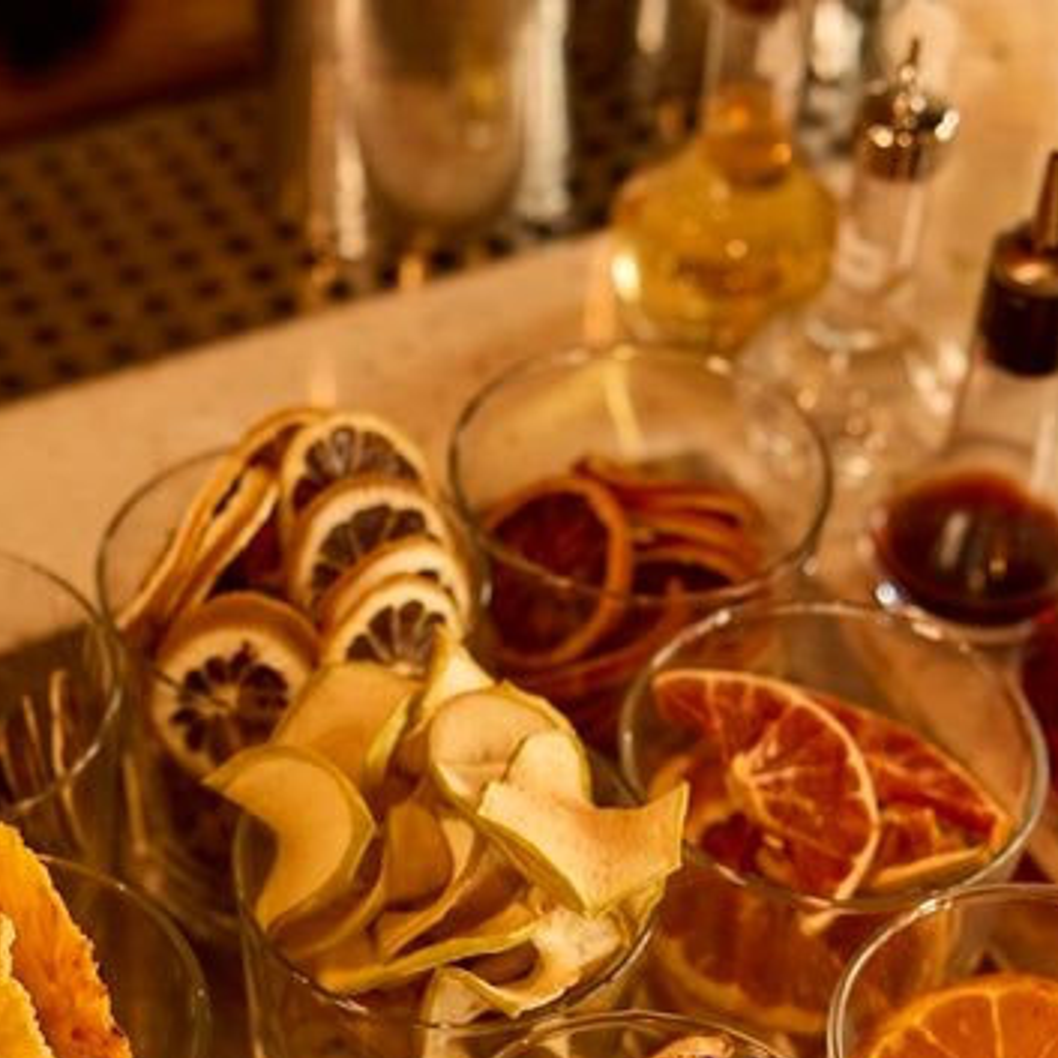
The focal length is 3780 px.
(1) Does the dried lemon slice at <229, 675> surpass 0.89 inches in width? Yes or no?
Solution: Yes
(2) So how far away from us is the dried lemon slice at <229, 675> in this picture? I need it in inches.
Solution: 32.4 inches, roughly.
(3) How far does the glass bottle with dropper at <996, 445> sit from the dried lemon slice at <229, 675>? I need it in inches.
Solution: Around 8.8 inches, point to point.
